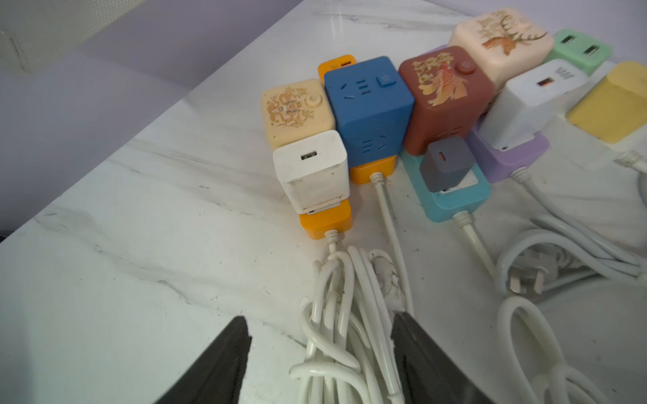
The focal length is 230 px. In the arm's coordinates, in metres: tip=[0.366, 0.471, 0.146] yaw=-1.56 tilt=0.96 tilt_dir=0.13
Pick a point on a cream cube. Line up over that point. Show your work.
Cream cube: pixel (297, 112)
Going straight down, the gripper lands at: (337, 329)
Offset right in the image ≈ -0.023 m
Offset up in the image ≈ 0.143 m
Image right, in the arm's axes = (cos(yaw), sin(yaw)) = (cos(-1.56), sin(-1.56)) = (0.011, -1.000)
Image up, in the arm's axes = (-sin(yaw), cos(yaw)) = (1.000, 0.011)
Move = offset right × image right + offset up × image up = -0.023 × (0.011, -1.000) + 0.143 × (1.000, 0.011) = (0.143, 0.025) m
New position = tip + move = (0.366, 0.471) + (0.143, 0.025) = (0.509, 0.496) m
Distance to move = √(0.143² + 0.025²) = 0.145 m
Lined up already (within 0.02 m)? 0.145 ≥ 0.02, so no
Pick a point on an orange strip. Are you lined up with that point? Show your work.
Orange strip: pixel (326, 220)
Going straight down, the gripper lands at: (337, 329)
Offset right in the image ≈ -0.009 m
Offset up in the image ≈ 0.082 m
Image right, in the arm's axes = (cos(yaw), sin(yaw)) = (cos(-1.56), sin(-1.56)) = (0.011, -1.000)
Image up, in the arm's axes = (-sin(yaw), cos(yaw)) = (1.000, 0.011)
Move = offset right × image right + offset up × image up = -0.009 × (0.011, -1.000) + 0.082 × (1.000, 0.011) = (0.082, 0.010) m
New position = tip + move = (0.366, 0.471) + (0.082, 0.010) = (0.448, 0.481) m
Distance to move = √(0.082² + 0.010²) = 0.083 m
Lined up (within 0.02 m)? 0.083 ≥ 0.02, so no
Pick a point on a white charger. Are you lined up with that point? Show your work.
White charger: pixel (311, 171)
Going straight down, the gripper lands at: (337, 329)
Offset right in the image ≈ -0.011 m
Offset up in the image ≈ 0.091 m
Image right, in the arm's axes = (cos(yaw), sin(yaw)) = (cos(-1.56), sin(-1.56)) = (0.011, -1.000)
Image up, in the arm's axes = (-sin(yaw), cos(yaw)) = (1.000, 0.011)
Move = offset right × image right + offset up × image up = -0.011 × (0.011, -1.000) + 0.091 × (1.000, 0.011) = (0.091, 0.012) m
New position = tip + move = (0.366, 0.471) + (0.091, 0.012) = (0.457, 0.483) m
Distance to move = √(0.091² + 0.012²) = 0.092 m
Lined up (within 0.02 m)? 0.092 ≥ 0.02, so no
